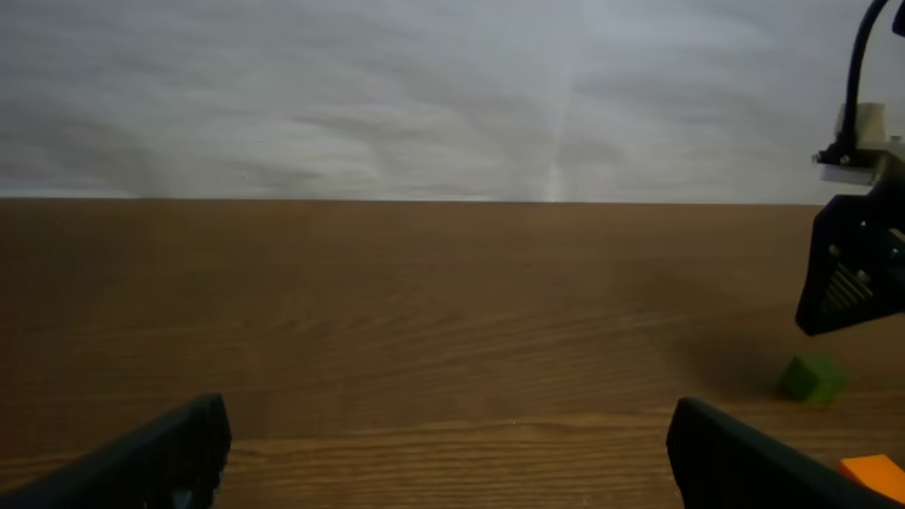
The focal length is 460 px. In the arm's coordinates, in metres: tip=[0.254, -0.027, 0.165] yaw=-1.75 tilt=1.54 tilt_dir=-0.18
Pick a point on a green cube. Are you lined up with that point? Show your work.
Green cube: pixel (816, 378)
Going straight down, the gripper lands: below the image
Error right in the image ≈ 0.290 m
Error up in the image ≈ 0.200 m
Image right, in the arm's axes = (cos(yaw), sin(yaw)) = (cos(-1.75), sin(-1.75)) = (-0.178, -0.984)
Image up, in the arm's axes = (-sin(yaw), cos(yaw)) = (0.984, -0.178)
Move = error right × image right + error up × image up = 0.290 × (-0.178, -0.984) + 0.200 × (0.984, -0.178) = (0.145, -0.321) m
Goal = tip + move = (0.254, -0.027) + (0.145, -0.321) = (0.399, -0.348) m
Distance to move = √(0.145² + (-0.321)²) = 0.352 m
Lined up (within 0.02 m)? 0.352 ≥ 0.02, so no
